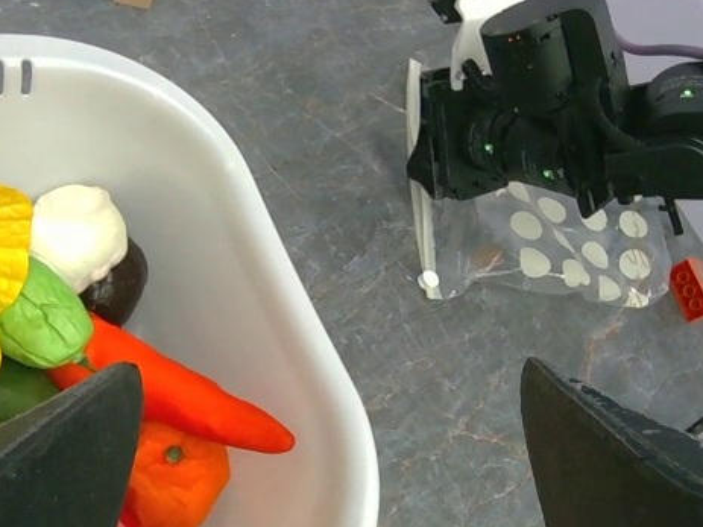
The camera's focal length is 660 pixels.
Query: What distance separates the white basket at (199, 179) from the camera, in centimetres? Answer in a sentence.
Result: The camera sees the white basket at (199, 179) at a depth of 33.3 centimeters.
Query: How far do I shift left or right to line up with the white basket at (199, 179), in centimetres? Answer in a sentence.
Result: The horizontal offset in the image from the tool tip to the white basket at (199, 179) is 6.6 centimeters to the left.
